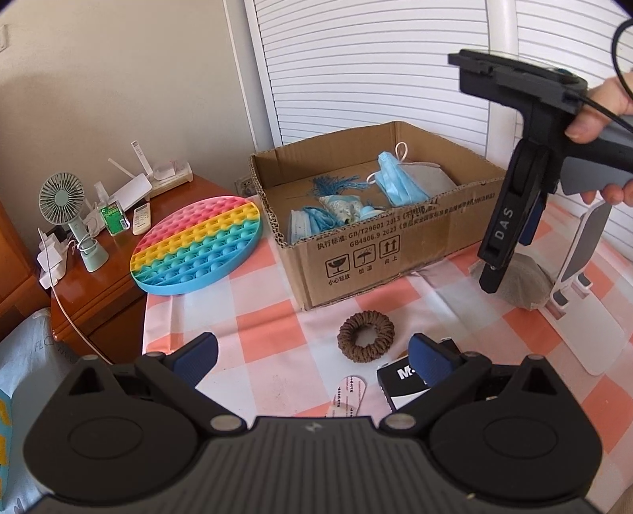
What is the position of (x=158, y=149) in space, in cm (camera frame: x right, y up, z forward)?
(-47.6, 32.7, 76.1)

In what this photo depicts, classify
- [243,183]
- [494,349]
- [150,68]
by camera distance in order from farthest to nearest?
[243,183] → [150,68] → [494,349]

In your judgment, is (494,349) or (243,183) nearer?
(494,349)

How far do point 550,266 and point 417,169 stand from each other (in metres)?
0.20

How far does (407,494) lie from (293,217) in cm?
26.2

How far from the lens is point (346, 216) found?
0.30 metres

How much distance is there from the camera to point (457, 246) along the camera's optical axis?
0.28m

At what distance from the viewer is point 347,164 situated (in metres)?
0.46

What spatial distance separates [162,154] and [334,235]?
0.79 metres

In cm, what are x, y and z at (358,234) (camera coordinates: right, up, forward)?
(3.3, 1.7, 22.9)

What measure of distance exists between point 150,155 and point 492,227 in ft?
2.93

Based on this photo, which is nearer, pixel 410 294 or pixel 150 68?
pixel 410 294

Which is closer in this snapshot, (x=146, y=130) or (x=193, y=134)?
(x=146, y=130)

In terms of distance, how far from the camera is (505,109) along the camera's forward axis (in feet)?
1.25

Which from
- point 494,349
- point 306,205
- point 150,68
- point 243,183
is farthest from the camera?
point 243,183

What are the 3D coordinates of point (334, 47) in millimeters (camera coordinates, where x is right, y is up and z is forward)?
(46, 519, 598)

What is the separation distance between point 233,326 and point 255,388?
71 mm

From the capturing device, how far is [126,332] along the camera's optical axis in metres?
0.48

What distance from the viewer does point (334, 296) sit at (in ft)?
0.87

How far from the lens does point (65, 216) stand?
1.369 ft

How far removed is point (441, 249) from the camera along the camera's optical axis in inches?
10.92

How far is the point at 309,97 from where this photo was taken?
768 mm

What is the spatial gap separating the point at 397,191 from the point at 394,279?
110mm
